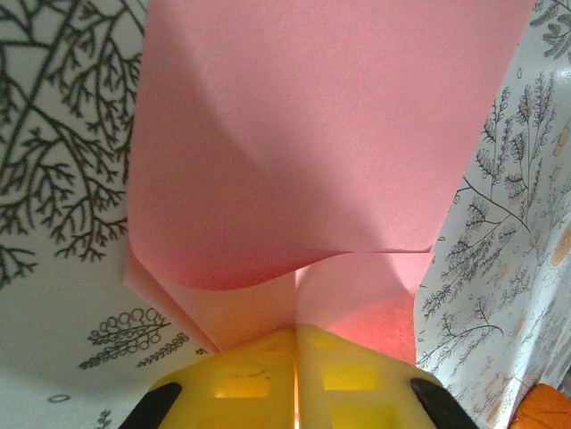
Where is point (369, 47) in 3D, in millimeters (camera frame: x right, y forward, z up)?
(17, 72, 35)

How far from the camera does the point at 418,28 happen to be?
0.256ft

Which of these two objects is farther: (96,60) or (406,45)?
(406,45)

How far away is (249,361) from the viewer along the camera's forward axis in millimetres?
72

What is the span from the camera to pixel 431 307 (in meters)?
0.140

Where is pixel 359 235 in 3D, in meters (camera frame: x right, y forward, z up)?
(0.019, 0.093, -0.005)

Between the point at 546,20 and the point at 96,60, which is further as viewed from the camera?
the point at 546,20

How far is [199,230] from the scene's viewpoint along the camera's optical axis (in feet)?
0.214

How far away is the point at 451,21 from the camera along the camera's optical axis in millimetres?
84

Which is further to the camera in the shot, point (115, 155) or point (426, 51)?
point (426, 51)

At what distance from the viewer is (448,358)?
0.176 metres

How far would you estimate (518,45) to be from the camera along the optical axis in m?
0.108

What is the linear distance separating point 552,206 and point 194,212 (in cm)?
20.4

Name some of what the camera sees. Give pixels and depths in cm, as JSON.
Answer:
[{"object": "folded paper", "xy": [312, 134], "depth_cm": 7.2}]

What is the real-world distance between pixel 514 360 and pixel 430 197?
9.59 inches

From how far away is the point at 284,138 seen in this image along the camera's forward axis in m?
0.069

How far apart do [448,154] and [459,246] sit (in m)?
0.046

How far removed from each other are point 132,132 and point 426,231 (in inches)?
3.69
